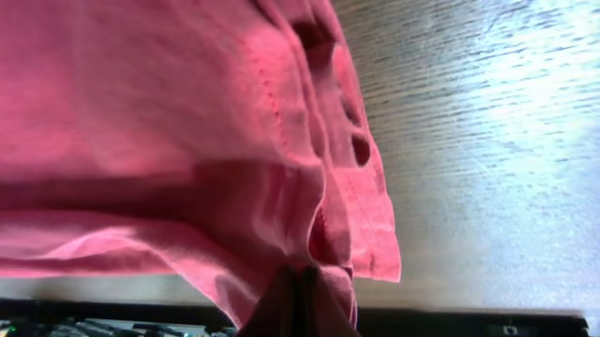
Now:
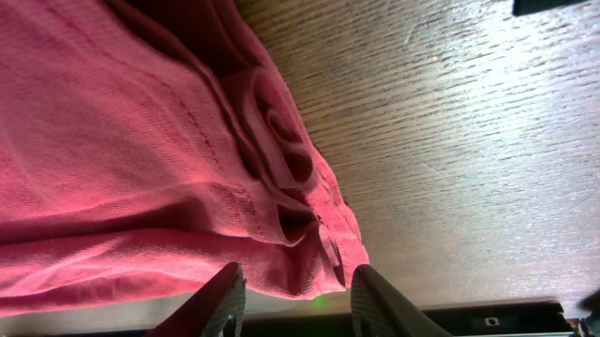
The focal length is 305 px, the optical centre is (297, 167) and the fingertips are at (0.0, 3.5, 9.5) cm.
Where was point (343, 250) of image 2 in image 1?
[377, 241]
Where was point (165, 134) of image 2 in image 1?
[234, 105]
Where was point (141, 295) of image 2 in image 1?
[166, 269]
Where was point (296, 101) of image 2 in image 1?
[361, 84]
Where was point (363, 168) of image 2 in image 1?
[411, 159]
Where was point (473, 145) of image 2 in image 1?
[531, 143]
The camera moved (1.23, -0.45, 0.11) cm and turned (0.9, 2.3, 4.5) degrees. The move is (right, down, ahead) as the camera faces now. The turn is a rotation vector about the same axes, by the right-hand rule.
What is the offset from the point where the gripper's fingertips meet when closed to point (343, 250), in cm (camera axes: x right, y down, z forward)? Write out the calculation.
Same point in image 1: (377, 241)
Lens distortion: small
Corrected for the turn = (377, 241) rotated by (-0.9, -2.3, -4.5) degrees = (370, 239)
Disparity in x = 370 - 343 = 27 px
Pixels from centre = 370 - 297 = 73 px
Depth = (focal length * move right - pixels from centre * move ahead) / disparity = (305 * 1.23 - 73 * 0.11) / 27 = (375.15 - 8.03) / 27 = 367.12 / 27 = 13.6 cm
Right of the camera = (x - centre x) * depth / focal length = (343 - 297) * 13.6 / 305 = 2.1 cm
Down from the camera = (y - centre y) * depth / focal length = (250 - 167) * 13.6 / 305 = 3.7 cm
From the fingertips = (right, down, depth) - fingertips = (2.1, 3.7, 13.6) - (0.0, 3.5, 9.5) = (2.1, 0.2, 4.1) cm
Is that point where the fingertips would close? no
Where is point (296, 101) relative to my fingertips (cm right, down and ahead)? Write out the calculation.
Same point in image 1: (361, 84)
Lens distortion: small
Corrected for the turn = (361, 84) rotated by (-0.9, -2.3, -4.5) degrees = (342, 85)
Disparity in x = 342 - 296 = 46 px
Pixels from centre = 342 - 297 = 45 px
Depth = (focal length * move right - pixels from centre * move ahead) / disparity = (305 * 1.23 - 45 * 0.11) / 46 = (375.15 - 4.95) / 46 = 370.2 / 46 = 8.0 cm
Right of the camera = (x - centre x) * depth / focal length = (296 - 297) * 8.0 / 305 = 0.0 cm
Down from the camera = (y - centre y) * depth / focal length = (101 - 167) * 8.0 / 305 = -1.7 cm
From the fingertips = (right, down, depth) - fingertips = (0.0, -1.7, 8.0) - (0.0, 3.5, 9.5) = (0.0, -5.2, -1.5) cm
Is that point where the fingertips would close? no
